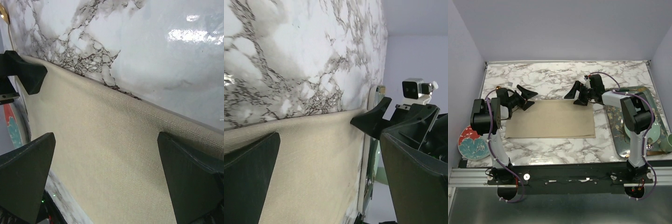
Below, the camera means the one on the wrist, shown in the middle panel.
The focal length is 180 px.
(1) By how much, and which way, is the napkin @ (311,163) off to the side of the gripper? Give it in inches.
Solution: Looks like 0.9 inches left.
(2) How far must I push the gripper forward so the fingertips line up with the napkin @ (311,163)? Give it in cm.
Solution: 1.7 centimeters along the approach axis.
